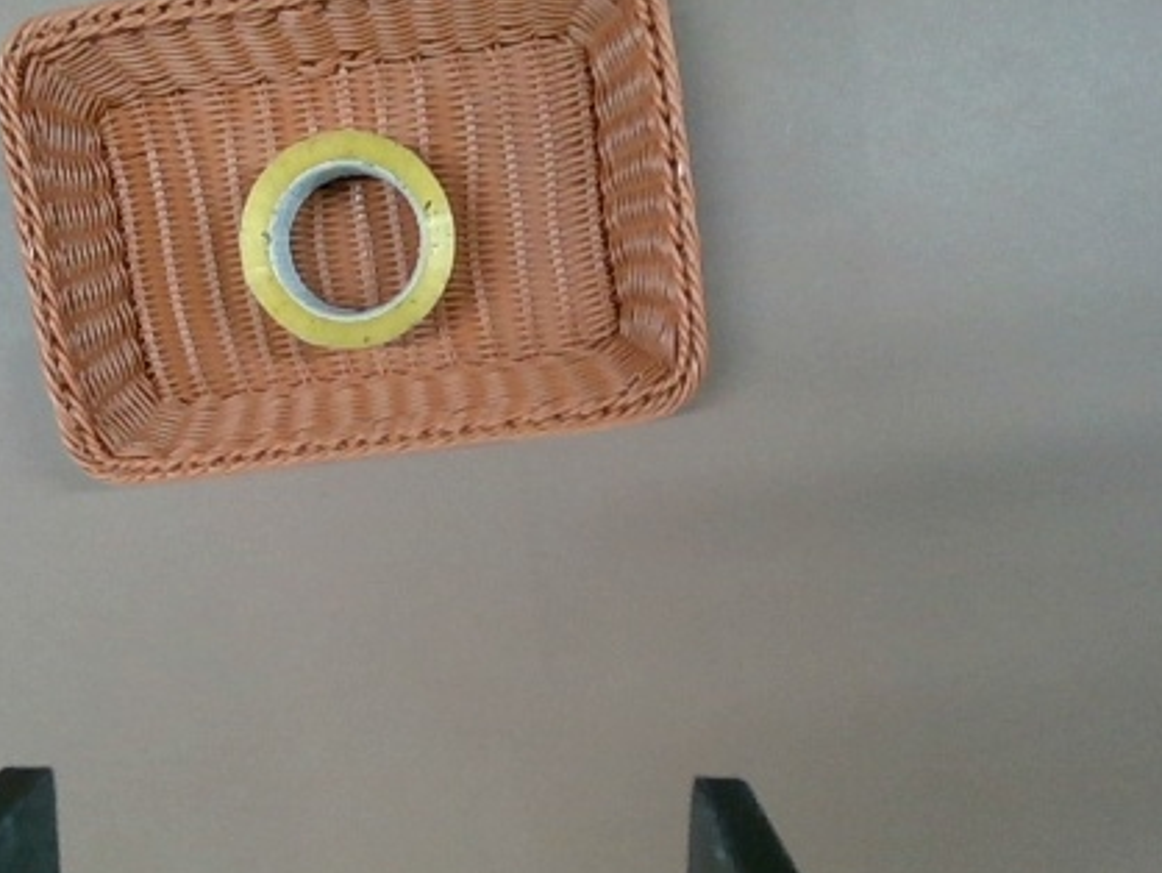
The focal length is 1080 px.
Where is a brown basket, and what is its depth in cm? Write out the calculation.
Pixel: (518, 62)
Edges: (25, 260), (688, 166)
Apparent span = sqrt((688 - 25)^2 + (260 - 166)^2) = 670 px
Real span ≈ 34.5 cm
Distance from the camera = focal length * real span / apparent span = 1080 * 34.5 / 670 = 55.6 cm
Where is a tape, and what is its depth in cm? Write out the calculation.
Pixel: (318, 159)
Edges: (240, 240), (454, 240)
Apparent span = 454 - 240 = 214 px
Real span ≈ 11.2 cm
Distance from the camera = focal length * real span / apparent span = 1080 * 11.2 / 214 = 56.5 cm
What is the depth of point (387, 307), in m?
0.569
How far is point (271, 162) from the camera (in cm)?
60.5
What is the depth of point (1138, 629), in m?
0.634
